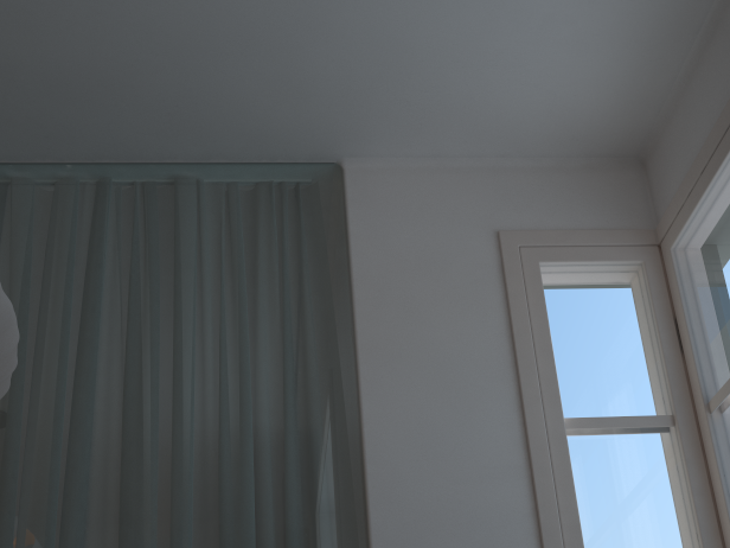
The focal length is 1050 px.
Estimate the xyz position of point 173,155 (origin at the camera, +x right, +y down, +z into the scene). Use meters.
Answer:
(-0.57, -0.35, 3.20)

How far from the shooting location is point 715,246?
35.1 meters

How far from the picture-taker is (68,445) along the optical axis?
2.72m

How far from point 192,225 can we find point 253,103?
0.39 metres

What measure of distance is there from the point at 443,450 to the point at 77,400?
990 mm

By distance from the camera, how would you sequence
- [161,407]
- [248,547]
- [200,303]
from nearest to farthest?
[248,547] → [161,407] → [200,303]

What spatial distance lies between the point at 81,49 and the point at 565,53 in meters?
1.29

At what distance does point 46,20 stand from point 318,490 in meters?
1.37

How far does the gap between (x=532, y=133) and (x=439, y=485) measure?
3.71ft

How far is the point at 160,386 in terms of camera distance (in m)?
2.83

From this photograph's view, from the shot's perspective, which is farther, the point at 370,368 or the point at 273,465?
the point at 370,368

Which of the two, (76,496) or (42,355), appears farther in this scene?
(42,355)

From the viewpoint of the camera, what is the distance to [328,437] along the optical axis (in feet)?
9.14

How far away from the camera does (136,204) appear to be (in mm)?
3138

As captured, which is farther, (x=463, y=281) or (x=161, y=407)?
(x=463, y=281)

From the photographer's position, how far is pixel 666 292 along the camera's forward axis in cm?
311

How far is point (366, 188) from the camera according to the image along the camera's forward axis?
324 cm

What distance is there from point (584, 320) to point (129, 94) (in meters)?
28.7

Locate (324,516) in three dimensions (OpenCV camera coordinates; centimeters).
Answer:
(-11, 63, 267)

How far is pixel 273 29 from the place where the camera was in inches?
110

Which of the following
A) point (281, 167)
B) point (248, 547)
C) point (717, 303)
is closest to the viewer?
point (248, 547)

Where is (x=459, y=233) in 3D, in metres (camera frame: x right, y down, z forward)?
(0.28, -0.12, 3.18)

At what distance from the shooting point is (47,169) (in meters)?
3.18
